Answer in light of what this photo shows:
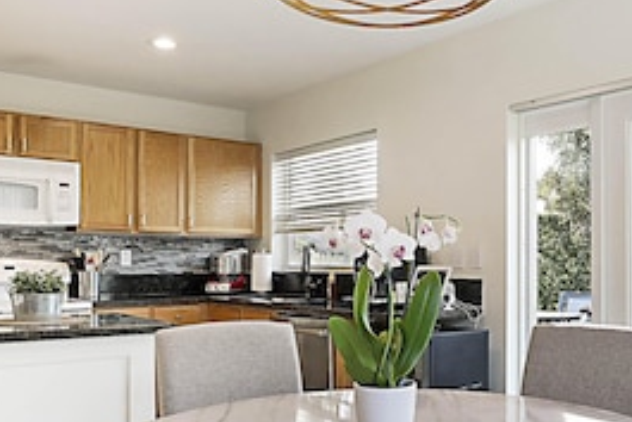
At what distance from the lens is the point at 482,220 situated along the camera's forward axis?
371 centimetres

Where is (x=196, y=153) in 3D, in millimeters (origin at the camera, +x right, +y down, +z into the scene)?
(-867, -415, 5596)

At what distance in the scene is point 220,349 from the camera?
2.28 m

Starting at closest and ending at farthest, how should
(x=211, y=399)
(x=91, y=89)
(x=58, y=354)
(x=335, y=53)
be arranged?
(x=211, y=399) → (x=58, y=354) → (x=335, y=53) → (x=91, y=89)

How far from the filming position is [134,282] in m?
5.69

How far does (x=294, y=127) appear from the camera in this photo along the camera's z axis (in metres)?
5.48

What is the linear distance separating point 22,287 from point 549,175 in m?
2.47

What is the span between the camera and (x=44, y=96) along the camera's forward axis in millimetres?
5356

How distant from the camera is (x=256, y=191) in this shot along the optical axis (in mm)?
5867

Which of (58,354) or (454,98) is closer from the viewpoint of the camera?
(58,354)

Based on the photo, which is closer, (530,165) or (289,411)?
(289,411)

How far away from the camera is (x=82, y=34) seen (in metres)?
4.24

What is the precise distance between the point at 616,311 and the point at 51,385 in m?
2.38

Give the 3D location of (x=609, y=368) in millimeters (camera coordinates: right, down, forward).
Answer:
(884, 473, 2014)

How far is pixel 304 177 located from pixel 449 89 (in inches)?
68.6

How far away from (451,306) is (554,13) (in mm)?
1517

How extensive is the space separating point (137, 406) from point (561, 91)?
7.75 ft

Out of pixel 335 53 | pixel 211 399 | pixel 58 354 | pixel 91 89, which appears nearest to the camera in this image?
pixel 211 399

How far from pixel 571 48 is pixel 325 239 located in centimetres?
232

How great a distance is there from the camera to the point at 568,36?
329 centimetres

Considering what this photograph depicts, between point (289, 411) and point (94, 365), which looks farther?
point (94, 365)

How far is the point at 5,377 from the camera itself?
8.96 feet

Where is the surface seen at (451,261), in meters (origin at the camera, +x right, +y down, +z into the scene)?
(0.76, 0.28, 3.86)
